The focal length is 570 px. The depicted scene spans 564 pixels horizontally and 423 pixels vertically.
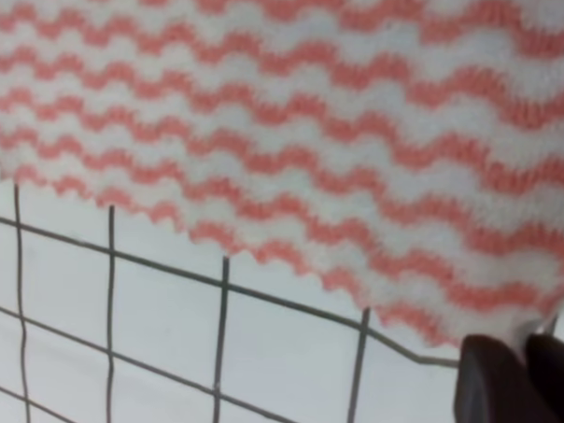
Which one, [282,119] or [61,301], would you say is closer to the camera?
[282,119]

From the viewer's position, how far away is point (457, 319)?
144 millimetres

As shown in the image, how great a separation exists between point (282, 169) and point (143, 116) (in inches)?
1.98

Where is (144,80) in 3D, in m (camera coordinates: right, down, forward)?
(-0.042, -0.040, 0.175)

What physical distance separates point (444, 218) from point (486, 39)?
0.138 ft

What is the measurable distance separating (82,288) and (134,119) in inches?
2.72

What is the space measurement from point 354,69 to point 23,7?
0.390 ft

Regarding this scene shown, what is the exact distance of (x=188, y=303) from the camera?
7.36 inches

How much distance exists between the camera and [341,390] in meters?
0.167

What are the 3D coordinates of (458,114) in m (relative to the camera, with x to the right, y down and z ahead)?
(0.041, -0.023, 0.136)

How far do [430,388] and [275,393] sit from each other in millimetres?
49

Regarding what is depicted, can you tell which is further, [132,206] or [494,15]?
[132,206]

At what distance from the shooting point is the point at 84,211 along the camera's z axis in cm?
20.0

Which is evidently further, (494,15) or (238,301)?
(238,301)

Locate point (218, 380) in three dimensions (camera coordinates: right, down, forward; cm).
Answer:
(-2.1, 5.6, 18.7)

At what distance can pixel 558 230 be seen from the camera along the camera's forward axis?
130mm

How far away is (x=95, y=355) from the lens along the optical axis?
21.1cm

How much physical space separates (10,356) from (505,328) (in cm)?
19.5

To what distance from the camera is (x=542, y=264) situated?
0.435 ft

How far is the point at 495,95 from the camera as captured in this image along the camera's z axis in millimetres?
131

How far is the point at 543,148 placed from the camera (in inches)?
5.06
